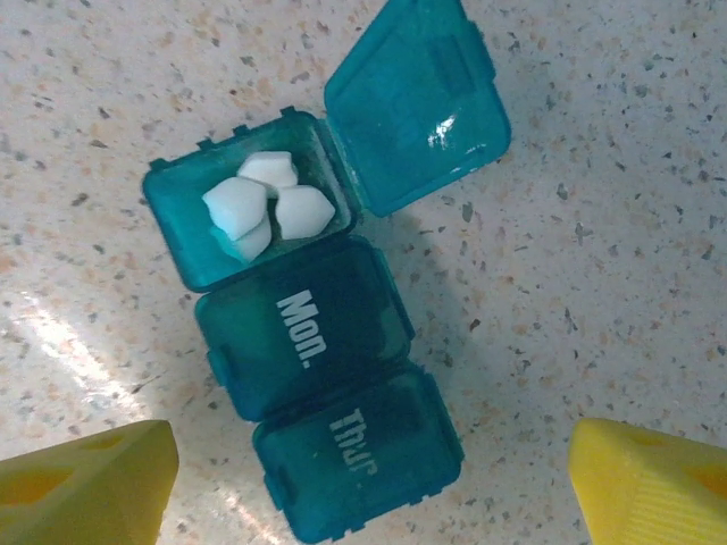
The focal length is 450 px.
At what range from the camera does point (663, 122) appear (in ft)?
0.39

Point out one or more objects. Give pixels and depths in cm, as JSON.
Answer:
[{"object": "teal plastic pill box", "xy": [319, 342], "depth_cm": 9.2}, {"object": "speckled worktop", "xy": [591, 227], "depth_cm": 11.9}]

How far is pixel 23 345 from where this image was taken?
4.27 inches

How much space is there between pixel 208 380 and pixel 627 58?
0.456 feet

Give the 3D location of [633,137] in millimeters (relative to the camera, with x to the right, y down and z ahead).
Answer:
(72, -38, 119)

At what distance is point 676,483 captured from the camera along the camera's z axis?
2.50 inches

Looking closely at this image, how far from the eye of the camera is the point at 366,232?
11.4 centimetres

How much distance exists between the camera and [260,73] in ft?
0.36

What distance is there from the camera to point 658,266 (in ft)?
0.40

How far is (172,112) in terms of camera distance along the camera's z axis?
0.11 m

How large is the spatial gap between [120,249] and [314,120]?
5.7 cm

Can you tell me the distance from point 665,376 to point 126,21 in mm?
168

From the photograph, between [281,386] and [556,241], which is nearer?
[281,386]

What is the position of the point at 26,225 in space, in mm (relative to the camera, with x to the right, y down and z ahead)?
(-83, -13, 108)

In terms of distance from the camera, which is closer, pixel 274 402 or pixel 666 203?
pixel 274 402

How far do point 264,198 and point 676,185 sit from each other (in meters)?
0.11

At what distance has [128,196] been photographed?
0.359 ft

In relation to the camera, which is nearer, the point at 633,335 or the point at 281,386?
the point at 281,386
